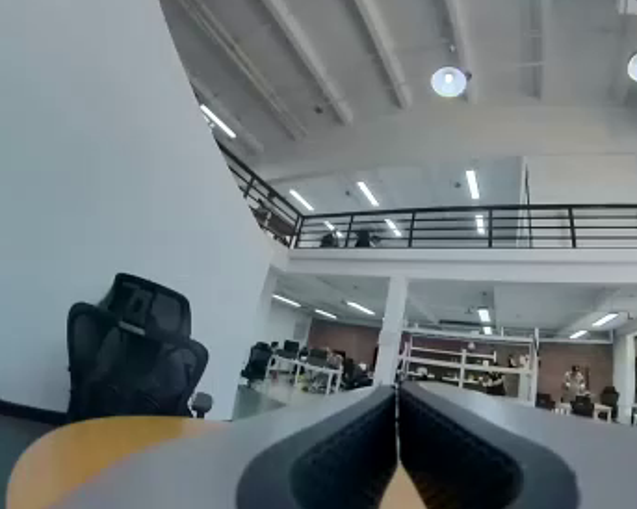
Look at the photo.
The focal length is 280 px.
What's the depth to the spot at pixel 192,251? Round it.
2.5 m.
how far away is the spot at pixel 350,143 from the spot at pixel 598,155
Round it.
5.0 m.
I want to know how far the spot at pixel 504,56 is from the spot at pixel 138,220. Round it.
5.6 m.
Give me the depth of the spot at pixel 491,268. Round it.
3.4 m.
